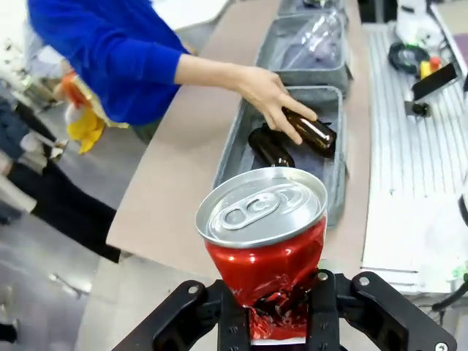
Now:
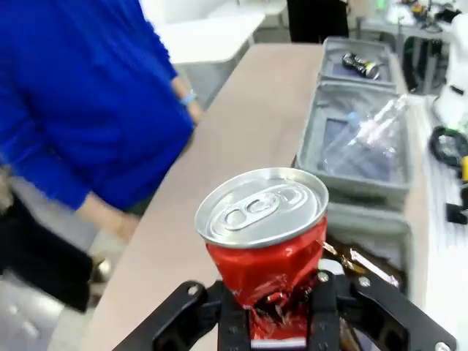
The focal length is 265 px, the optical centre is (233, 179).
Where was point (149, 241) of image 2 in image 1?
[158, 148]
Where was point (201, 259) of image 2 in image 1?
[194, 149]
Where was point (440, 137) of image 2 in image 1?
[399, 53]
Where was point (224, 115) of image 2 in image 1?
[210, 58]
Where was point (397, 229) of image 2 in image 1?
[329, 98]
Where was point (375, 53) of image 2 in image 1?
out of view
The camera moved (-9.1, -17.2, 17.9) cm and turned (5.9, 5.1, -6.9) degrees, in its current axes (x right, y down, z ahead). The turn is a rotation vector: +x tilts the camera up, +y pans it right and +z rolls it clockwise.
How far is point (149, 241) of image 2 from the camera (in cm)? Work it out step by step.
Match in image 1: (158, 148)
Lens distortion: too large to triangulate
Depth by eye ≈ 52.1 cm
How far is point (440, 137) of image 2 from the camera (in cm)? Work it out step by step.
Match in image 1: (399, 53)
Lens distortion: too large to triangulate
Depth by eye ≈ 66.2 cm
